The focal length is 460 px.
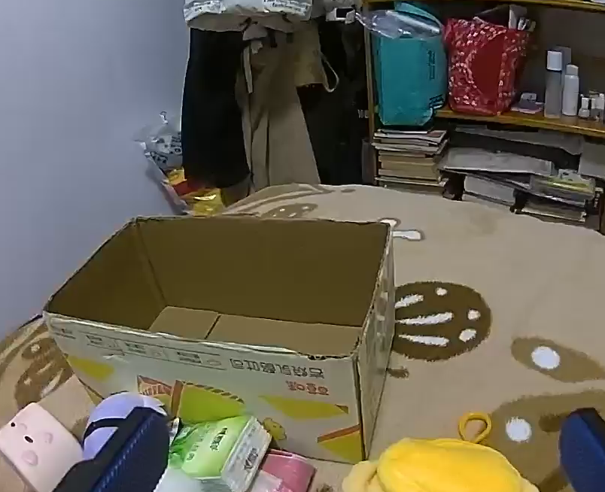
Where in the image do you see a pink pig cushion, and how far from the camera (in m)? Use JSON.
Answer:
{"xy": [34, 448], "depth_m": 0.262}

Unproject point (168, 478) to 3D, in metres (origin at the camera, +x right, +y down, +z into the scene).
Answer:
(-0.084, 0.135, 0.244)

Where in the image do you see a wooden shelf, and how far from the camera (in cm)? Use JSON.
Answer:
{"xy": [530, 122], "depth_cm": 103.8}

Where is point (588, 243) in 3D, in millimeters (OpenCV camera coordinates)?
(353, -8, 501)

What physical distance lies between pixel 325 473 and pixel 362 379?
0.293ft

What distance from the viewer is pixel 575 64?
3.473 ft

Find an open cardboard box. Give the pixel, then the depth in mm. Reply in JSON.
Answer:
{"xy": [222, 357], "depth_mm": 261}

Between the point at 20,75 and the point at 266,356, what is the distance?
115.3 centimetres

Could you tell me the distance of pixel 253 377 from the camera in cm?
26.3

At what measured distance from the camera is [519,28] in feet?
3.20

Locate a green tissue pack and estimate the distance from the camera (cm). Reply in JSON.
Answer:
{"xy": [222, 451], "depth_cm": 25.9}

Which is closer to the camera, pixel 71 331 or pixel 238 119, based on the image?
pixel 71 331

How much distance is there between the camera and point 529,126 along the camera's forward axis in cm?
104.9

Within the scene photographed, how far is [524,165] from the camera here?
1.12 metres

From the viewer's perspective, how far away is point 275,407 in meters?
0.28

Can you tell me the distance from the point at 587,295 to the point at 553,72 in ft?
2.80

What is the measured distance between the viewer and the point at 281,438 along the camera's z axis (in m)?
0.29

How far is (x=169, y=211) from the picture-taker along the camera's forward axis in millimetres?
1489

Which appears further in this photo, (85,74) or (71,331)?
(85,74)

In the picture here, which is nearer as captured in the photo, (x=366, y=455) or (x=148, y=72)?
(x=366, y=455)

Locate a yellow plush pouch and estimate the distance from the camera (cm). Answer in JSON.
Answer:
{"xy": [444, 482], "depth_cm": 21.1}

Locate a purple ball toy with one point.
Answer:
(113, 417)

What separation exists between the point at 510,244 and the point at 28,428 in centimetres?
52.4
